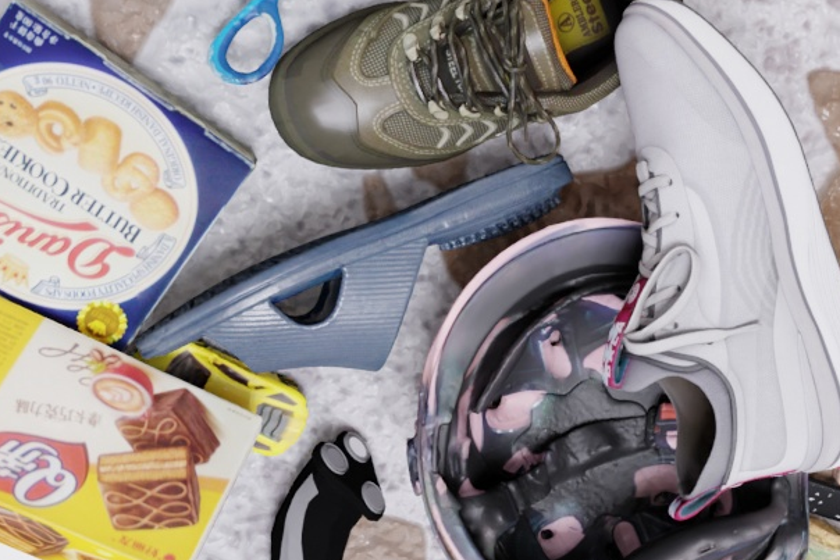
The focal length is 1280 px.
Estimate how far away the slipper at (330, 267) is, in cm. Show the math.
Opposite edges: (131, 344), (572, 179)
True span across the line of sight: about 26.8 cm
Apparent span = sqrt((572 - 131)^2 + (344 - 179)^2) = 471 px
Depth = focal length * true span / apparent span = 1280 * 26.8 / 471 = 72.8 cm
